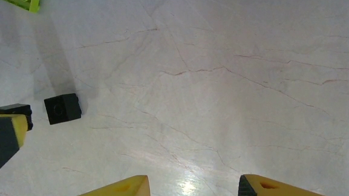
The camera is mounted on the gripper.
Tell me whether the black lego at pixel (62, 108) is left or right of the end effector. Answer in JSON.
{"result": "left"}
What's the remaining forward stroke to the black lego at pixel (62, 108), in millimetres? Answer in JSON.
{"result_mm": 172}
